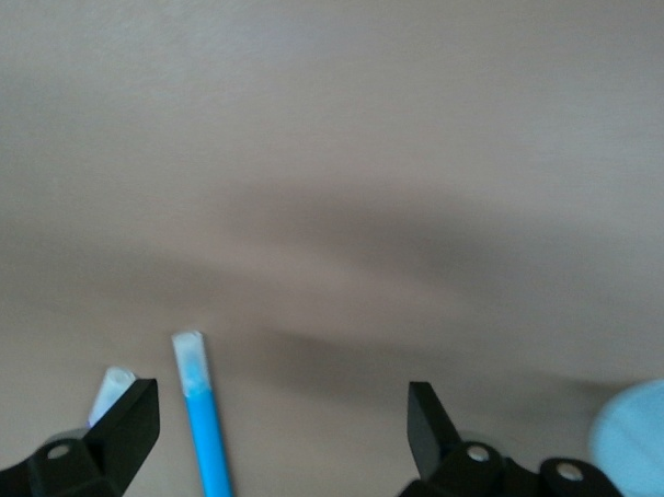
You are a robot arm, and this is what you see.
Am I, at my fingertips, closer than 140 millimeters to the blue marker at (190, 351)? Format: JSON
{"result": true}
